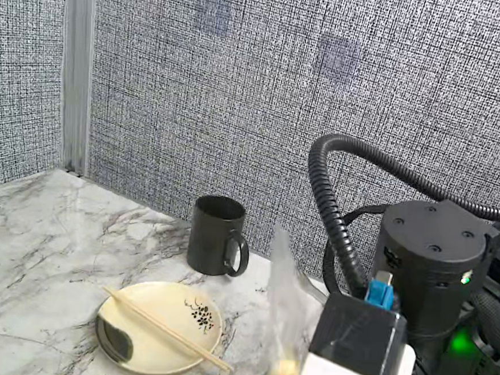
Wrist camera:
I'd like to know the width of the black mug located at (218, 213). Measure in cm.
About 8.0 cm

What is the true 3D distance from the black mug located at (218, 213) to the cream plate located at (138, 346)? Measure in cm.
About 23.7 cm

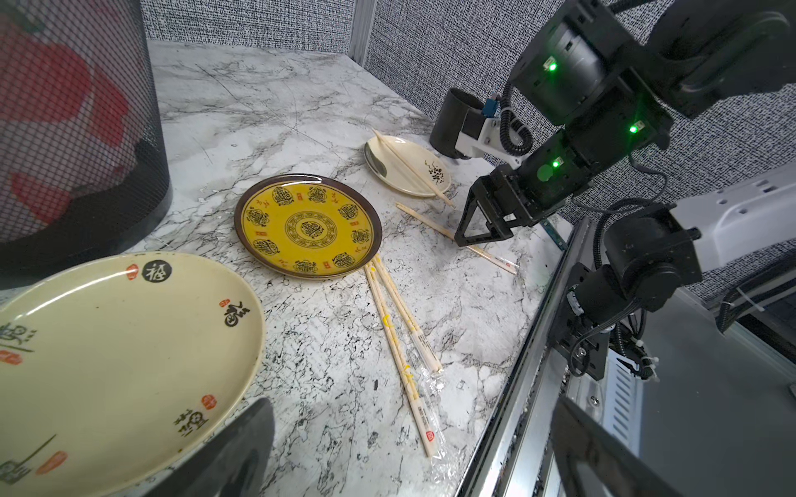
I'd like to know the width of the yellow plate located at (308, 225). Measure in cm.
About 14.7 cm

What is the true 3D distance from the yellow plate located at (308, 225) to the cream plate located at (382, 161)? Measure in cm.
About 18.9 cm

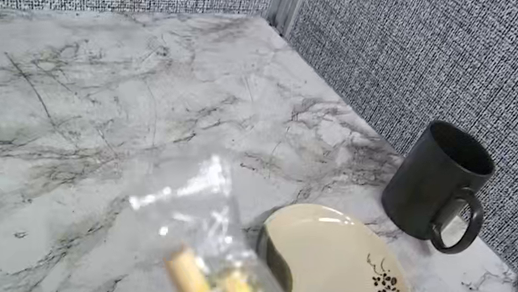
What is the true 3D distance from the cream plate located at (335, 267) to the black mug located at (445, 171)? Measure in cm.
About 14.1 cm

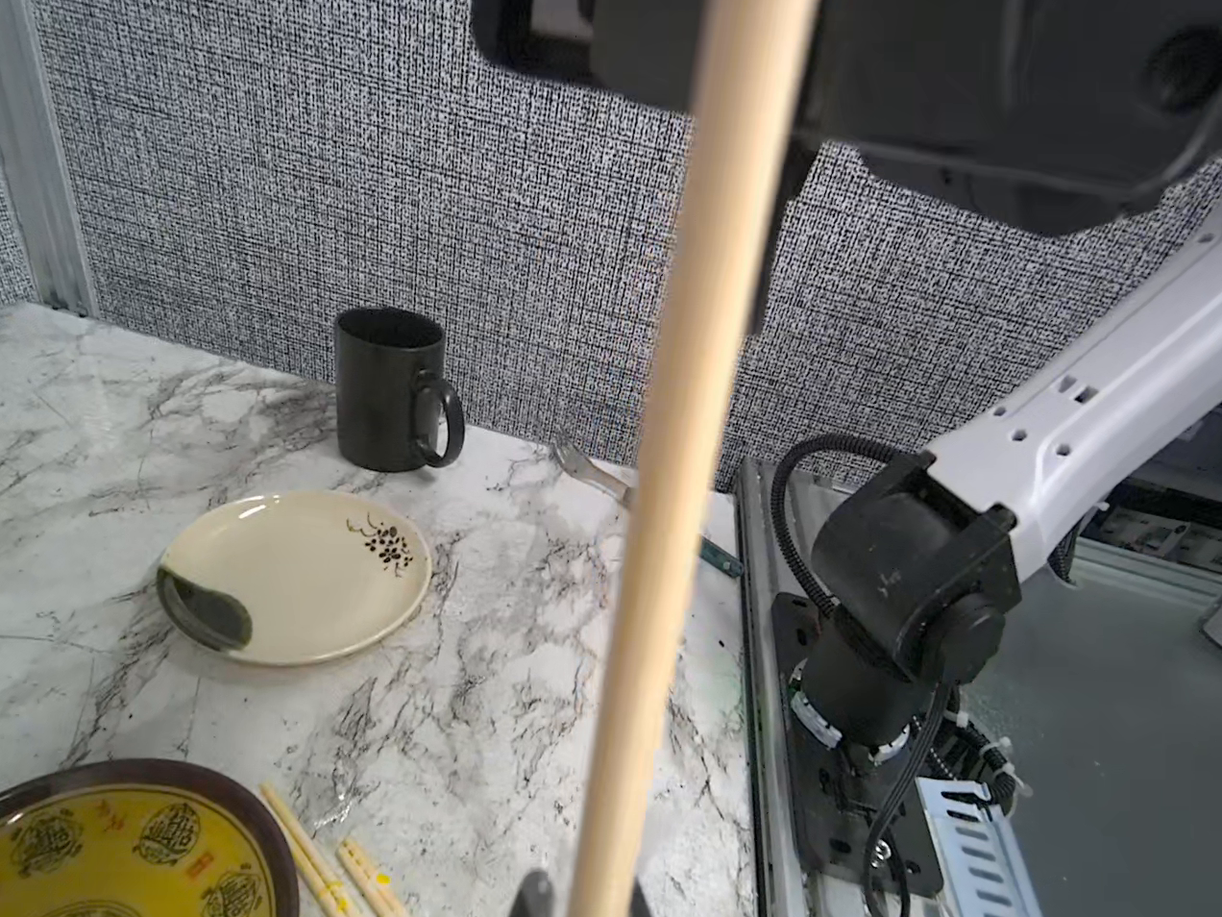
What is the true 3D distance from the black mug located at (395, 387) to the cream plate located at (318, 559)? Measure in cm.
About 13.6 cm

